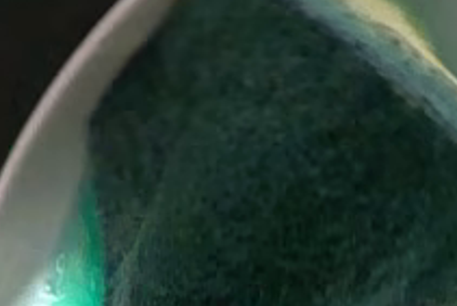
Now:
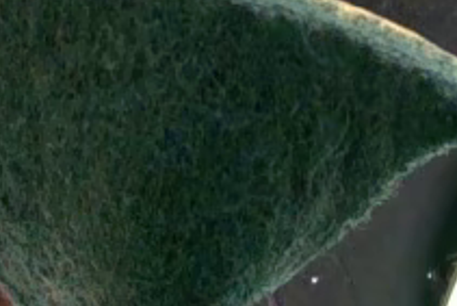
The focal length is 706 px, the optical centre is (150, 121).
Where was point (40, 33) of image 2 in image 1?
moved
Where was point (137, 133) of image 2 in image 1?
moved
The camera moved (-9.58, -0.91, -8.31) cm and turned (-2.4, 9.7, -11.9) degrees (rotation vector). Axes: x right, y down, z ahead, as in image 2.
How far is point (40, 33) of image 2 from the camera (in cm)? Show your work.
In image 1: it moved, so can't triangulate
Depth by eye ≈ 8.7 cm
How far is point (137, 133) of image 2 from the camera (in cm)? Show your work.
In image 1: it moved, so can't triangulate
Depth by eye ≈ 8.2 cm
